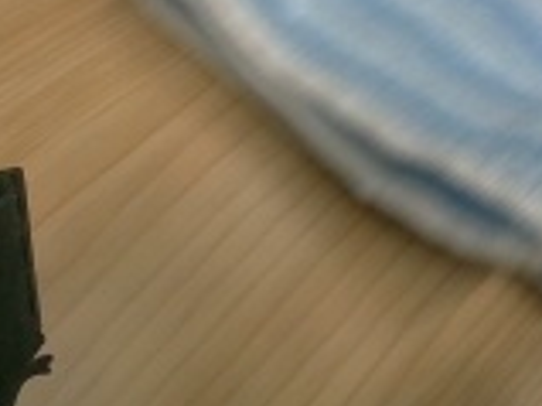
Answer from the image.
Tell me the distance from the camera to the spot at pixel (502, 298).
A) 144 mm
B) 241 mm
A
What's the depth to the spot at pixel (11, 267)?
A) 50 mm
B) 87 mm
B
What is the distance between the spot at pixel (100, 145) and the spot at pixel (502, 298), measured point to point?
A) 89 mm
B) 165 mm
A
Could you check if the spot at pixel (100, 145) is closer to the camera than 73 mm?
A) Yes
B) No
B
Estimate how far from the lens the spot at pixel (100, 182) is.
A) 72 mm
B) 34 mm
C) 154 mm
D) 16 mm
C
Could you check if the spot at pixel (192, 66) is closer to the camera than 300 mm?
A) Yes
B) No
A
